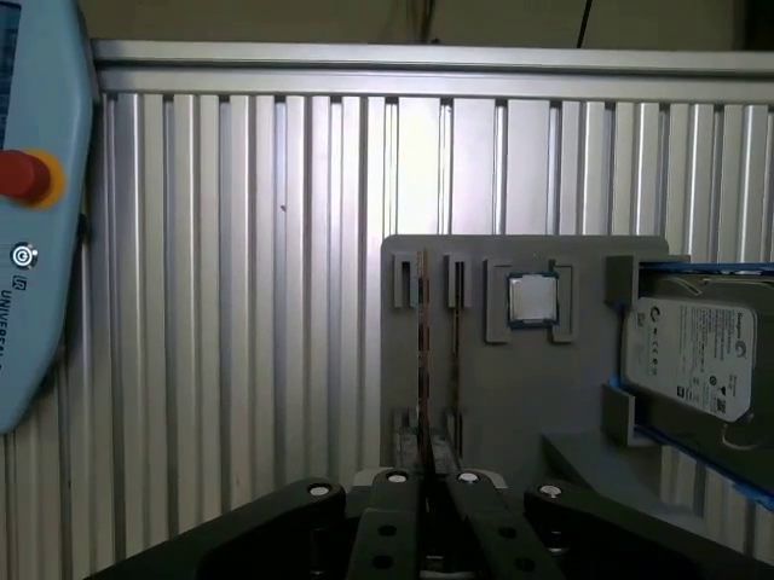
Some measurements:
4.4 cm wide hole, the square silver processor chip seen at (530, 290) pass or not yes
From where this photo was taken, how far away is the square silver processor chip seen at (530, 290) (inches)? 12.9 in
